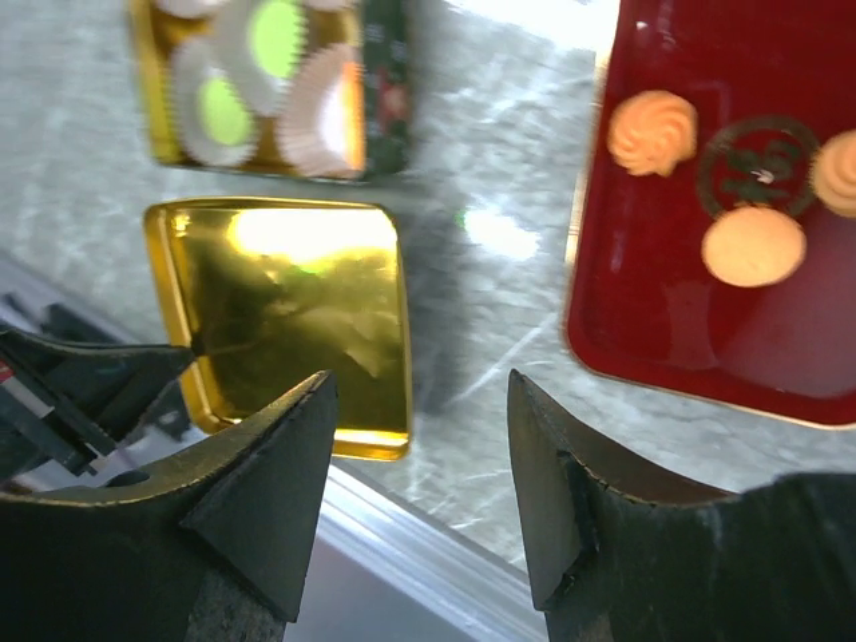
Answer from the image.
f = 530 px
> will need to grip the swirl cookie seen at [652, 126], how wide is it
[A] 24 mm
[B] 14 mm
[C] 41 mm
C
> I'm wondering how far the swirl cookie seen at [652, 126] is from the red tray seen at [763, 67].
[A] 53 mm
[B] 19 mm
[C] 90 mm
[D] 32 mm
A
